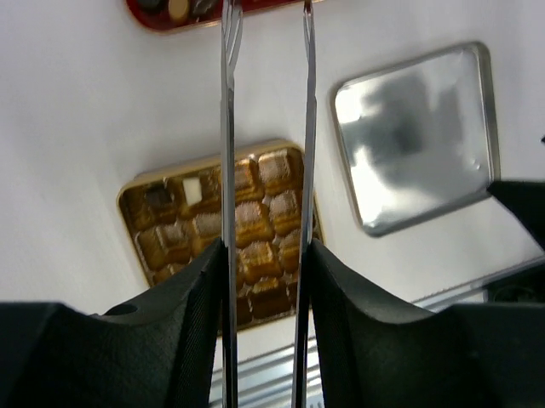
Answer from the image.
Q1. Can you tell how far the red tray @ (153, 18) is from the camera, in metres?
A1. 0.303 m

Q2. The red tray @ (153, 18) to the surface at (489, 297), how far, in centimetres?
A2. 53.2 cm

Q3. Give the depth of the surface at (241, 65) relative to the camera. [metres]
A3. 0.335 m

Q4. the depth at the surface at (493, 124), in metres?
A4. 0.395 m

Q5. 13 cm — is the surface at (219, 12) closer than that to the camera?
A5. No

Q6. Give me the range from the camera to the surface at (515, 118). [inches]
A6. 15.7 in

